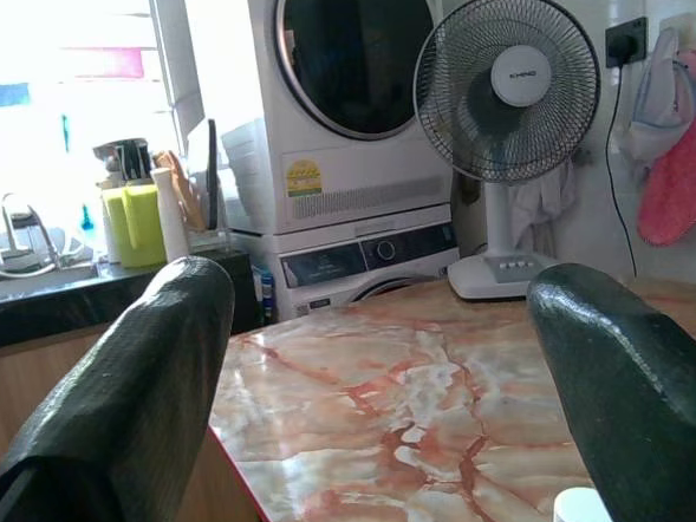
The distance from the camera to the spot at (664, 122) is 895 mm.
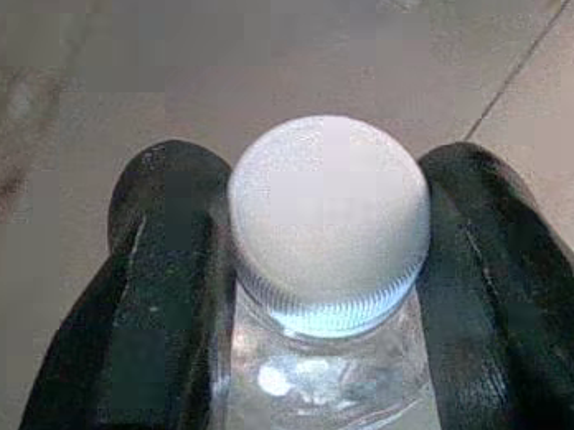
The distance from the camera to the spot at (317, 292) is 85 mm.
